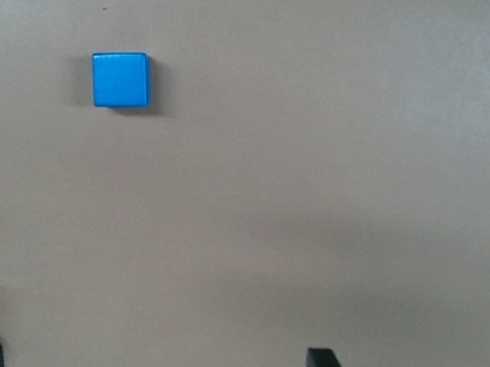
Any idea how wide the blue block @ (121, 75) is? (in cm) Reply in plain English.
It measures about 5.0 cm.
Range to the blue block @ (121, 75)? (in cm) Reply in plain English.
About 47.4 cm.
